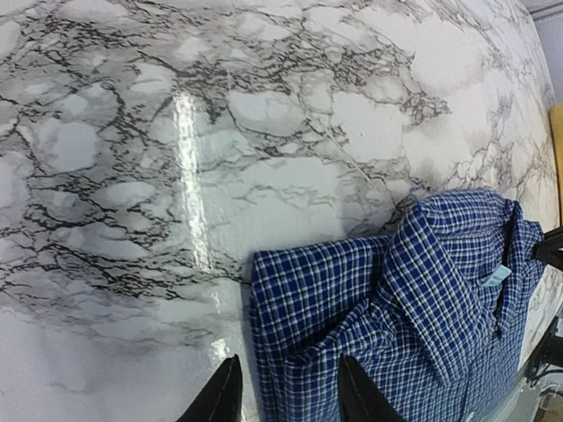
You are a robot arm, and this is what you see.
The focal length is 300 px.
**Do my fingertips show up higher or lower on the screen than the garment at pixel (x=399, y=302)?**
Lower

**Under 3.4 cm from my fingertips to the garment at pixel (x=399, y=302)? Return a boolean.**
False

